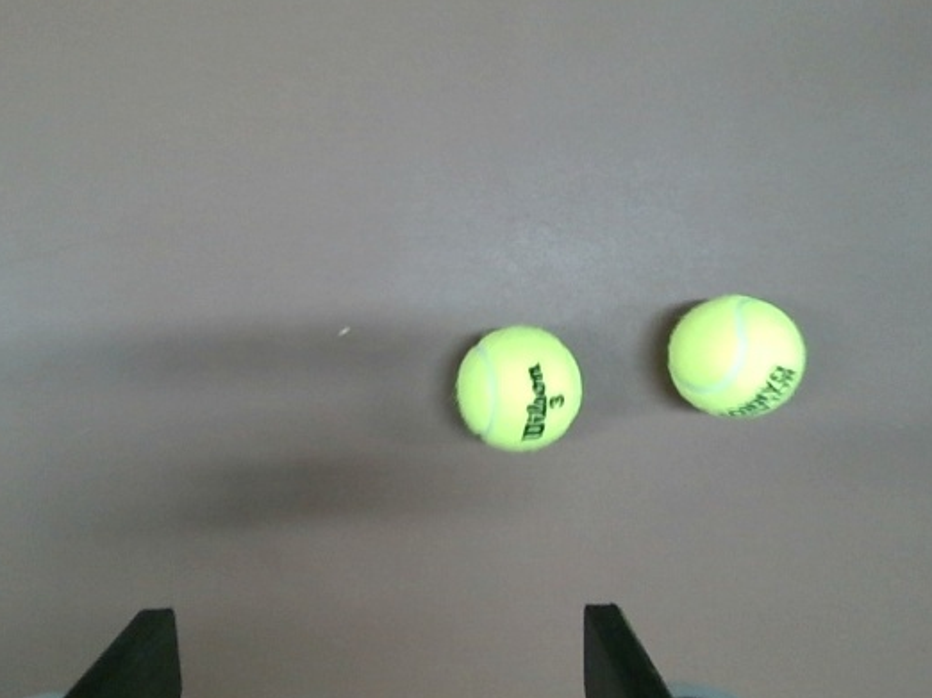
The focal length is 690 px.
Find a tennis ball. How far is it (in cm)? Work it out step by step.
Pixel: (520, 379)
Edge pixels: (456, 389), (581, 389)
Size in the image = 581 - 456 = 125 px
Actual size ≈ 6.6 cm
Depth = focal length × actual size / size in the image = 690 × 6.6 / 125 = 36.4 cm
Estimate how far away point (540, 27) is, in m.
0.40
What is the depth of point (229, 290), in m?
0.41
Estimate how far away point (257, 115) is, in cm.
40.3
